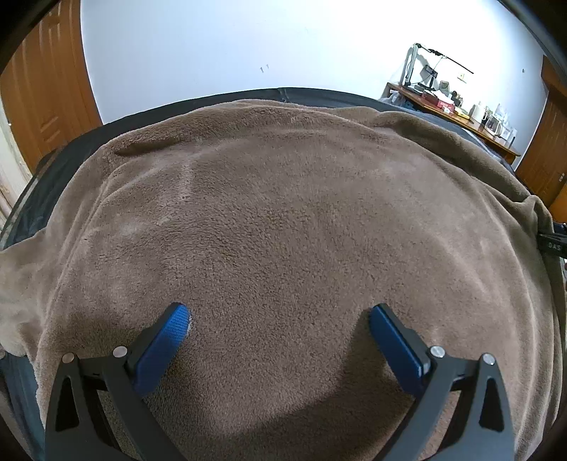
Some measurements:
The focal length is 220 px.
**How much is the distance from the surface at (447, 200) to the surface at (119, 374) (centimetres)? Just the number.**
25.7

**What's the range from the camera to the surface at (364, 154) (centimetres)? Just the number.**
18.8

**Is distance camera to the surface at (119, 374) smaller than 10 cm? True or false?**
True

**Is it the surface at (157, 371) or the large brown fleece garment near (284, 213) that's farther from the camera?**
large brown fleece garment near (284, 213)

